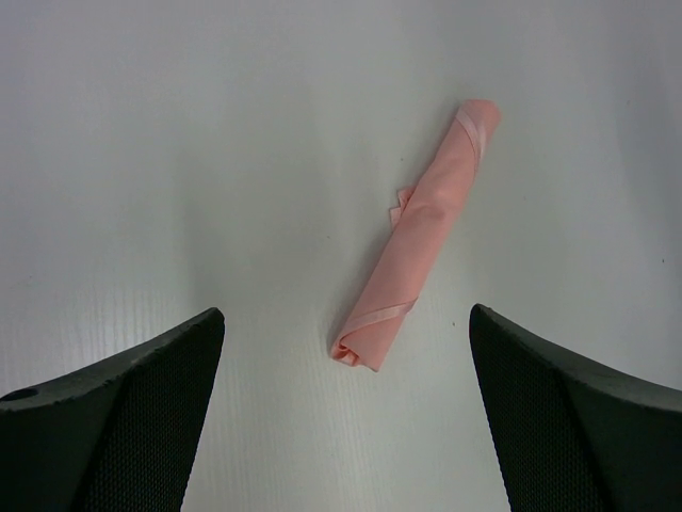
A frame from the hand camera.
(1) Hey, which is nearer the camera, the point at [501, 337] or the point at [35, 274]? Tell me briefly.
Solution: The point at [501, 337], by the look of it.
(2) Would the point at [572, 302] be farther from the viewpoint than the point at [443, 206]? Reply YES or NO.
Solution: YES
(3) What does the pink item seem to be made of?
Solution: It seems to be made of fabric.
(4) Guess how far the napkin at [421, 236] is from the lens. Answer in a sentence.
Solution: The napkin at [421, 236] sits about 338 mm away.
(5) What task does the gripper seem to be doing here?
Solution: Handling a rolled-up pink cloth
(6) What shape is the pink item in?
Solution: It is a long, narrow shape, like a slightly flattened tube.
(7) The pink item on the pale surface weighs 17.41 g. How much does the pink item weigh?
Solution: 17.41 g
